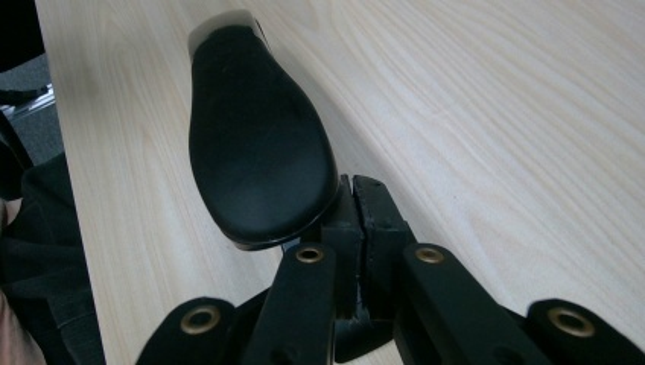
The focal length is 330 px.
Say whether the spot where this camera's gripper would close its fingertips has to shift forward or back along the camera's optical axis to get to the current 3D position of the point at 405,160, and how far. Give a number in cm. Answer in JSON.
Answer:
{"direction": "forward", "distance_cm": 11.6}

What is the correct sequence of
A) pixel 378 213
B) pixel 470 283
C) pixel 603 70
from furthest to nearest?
pixel 603 70, pixel 378 213, pixel 470 283

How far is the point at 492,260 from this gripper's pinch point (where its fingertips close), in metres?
0.130

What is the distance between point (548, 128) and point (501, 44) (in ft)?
0.258

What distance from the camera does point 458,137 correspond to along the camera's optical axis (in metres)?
0.229

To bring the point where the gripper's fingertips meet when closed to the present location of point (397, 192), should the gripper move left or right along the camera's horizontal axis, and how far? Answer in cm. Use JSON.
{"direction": "right", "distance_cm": 4.2}

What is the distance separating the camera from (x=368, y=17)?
0.286 meters

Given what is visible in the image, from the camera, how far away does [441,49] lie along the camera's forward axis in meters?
0.261

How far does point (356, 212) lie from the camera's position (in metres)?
0.090

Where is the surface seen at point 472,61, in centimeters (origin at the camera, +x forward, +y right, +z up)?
(25.2, 11.5, 9.2)

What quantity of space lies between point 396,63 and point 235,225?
21.5 centimetres

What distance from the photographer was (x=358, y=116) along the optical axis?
24.8 cm

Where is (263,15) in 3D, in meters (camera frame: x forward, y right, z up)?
(0.306, -0.054, 0.155)

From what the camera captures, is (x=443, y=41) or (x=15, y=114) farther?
(x=15, y=114)

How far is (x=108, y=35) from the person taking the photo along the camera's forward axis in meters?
0.328

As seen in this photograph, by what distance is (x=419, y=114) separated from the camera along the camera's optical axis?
241mm

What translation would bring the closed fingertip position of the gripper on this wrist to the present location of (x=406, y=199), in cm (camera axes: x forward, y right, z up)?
(10.5, 4.7, -0.5)

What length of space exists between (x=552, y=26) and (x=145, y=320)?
362mm

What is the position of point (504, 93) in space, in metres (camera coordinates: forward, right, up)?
(0.237, 0.132, 0.064)

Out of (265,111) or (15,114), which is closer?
(265,111)

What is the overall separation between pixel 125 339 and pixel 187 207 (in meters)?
0.092

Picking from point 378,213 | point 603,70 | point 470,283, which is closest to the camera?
point 470,283

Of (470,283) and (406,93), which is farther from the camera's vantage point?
(406,93)

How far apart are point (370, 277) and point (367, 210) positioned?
0.017 metres

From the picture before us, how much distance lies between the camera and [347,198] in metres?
0.096

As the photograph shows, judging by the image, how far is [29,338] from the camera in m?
0.226

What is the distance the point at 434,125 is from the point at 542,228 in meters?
0.094
